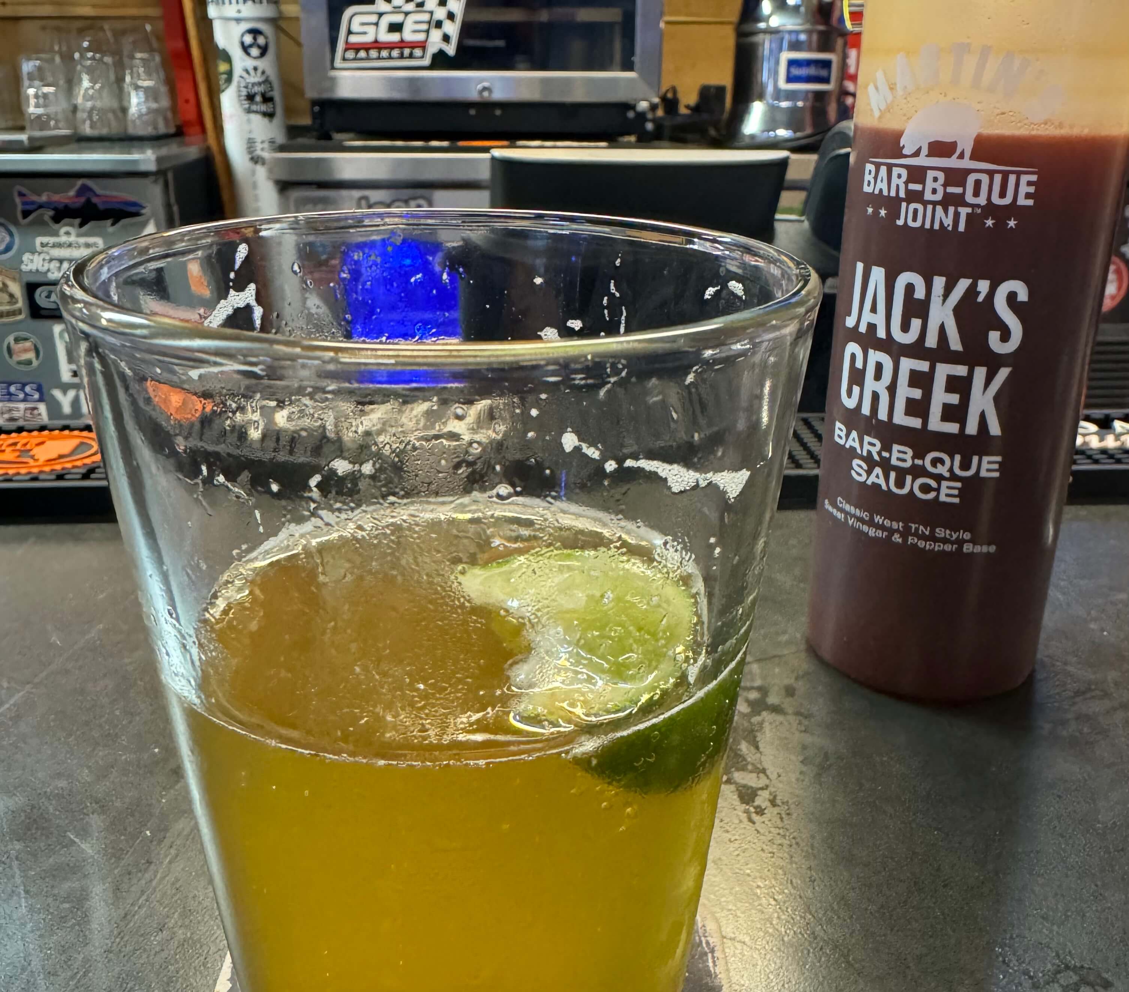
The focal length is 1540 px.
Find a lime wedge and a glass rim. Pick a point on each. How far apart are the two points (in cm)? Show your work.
Lime wedge: pixel (587, 631), depth ≈ 20.2 cm
Glass rim: pixel (426, 354), depth ≈ 18.5 cm
Difference across the image ≈ 4.0 cm
Depth difference = 20.2 - 18.5 = 1.7 cm
Distance = √(difference across the image² + depth difference²) = √(4.0² + 1.7²) = 4.3 cm
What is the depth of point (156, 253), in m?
0.202
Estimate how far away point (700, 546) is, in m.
0.201
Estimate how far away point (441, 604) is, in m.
0.203
